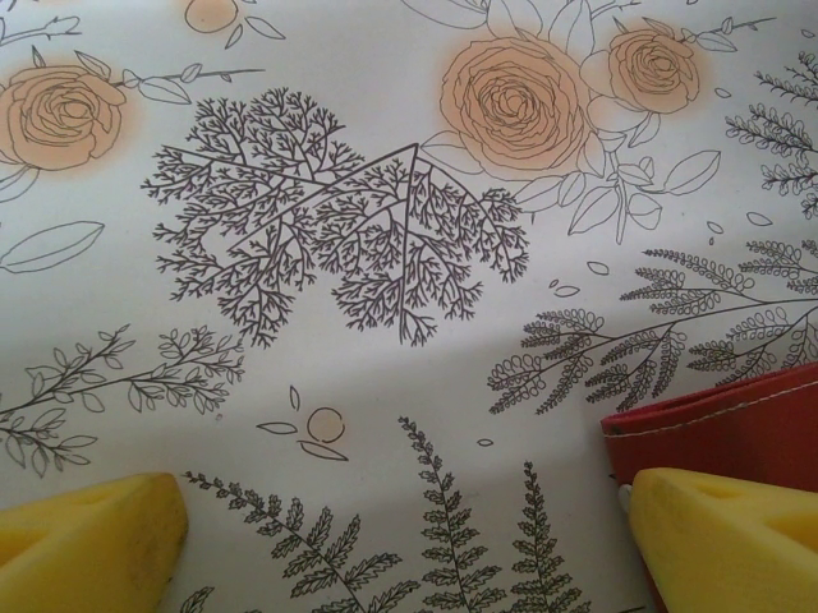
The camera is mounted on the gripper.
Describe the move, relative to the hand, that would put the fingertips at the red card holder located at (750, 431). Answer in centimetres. right: 6.4 cm; up: 0.8 cm; forward: 0.7 cm
